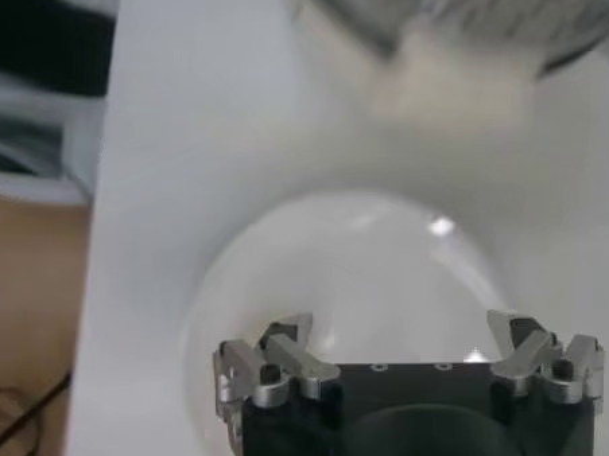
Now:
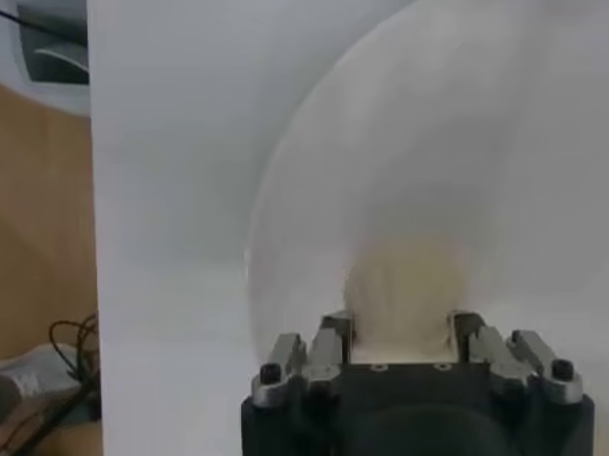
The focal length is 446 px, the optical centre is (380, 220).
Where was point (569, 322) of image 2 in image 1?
hidden
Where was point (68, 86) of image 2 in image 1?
[3, 175]
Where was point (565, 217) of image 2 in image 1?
[364, 308]
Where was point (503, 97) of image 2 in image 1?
[330, 246]
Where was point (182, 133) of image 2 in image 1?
[149, 258]
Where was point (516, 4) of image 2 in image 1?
[335, 203]
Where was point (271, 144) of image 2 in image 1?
[202, 265]
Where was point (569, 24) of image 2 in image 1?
[362, 212]
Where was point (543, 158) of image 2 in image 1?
[352, 276]
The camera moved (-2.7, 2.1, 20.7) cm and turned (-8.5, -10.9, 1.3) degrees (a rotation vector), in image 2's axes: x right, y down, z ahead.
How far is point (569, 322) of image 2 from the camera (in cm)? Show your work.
Match in image 1: hidden, so can't triangulate
Depth: about 24.0 cm
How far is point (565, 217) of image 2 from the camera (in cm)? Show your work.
Match in image 1: (364, 308)
Lens distortion: small
Corrected for the turn = (364, 308) rotated by (8.5, 10.9, -1.3) degrees = (450, 241)
Disparity in x = 450 - 565 = -115 px
Pixels from centre = 450 - 380 = 70 px
Depth = (focal length * move right - pixels from centre * move ahead) / disparity = (446 * (-2.7) - 70 * 20.7) / (-115) = (-1204.2 - 1449) / (-115) = -2653.2 / (-115) = 23.1 cm
